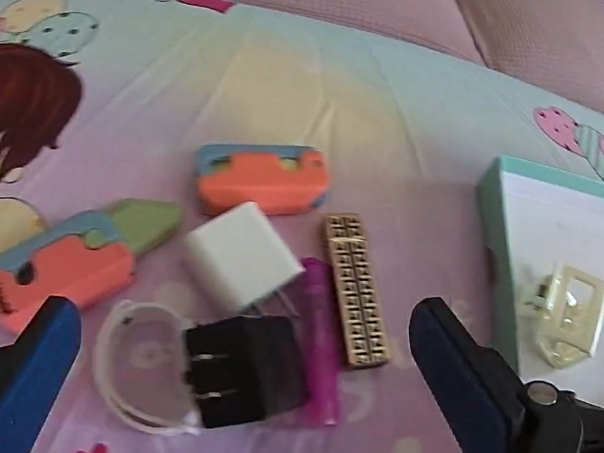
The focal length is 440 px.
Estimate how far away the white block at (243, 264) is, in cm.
20.1
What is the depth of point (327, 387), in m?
0.174
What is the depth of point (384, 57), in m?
0.334
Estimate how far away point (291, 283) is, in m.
0.204
